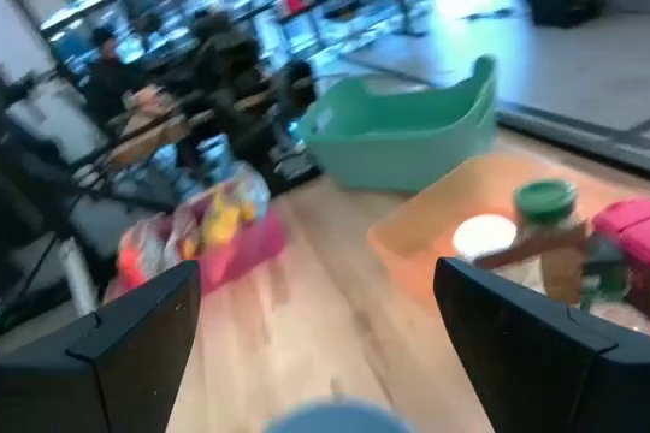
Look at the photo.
Q: How far to the left or right of where the gripper is pointing is the green-lidded spice jar located at (551, 227)? Use cm.
A: right 16.7 cm
Q: How far does the hand have to reach forward to get level with the green-lidded spice jar located at (551, 227)? Use cm.
A: around 14.9 cm
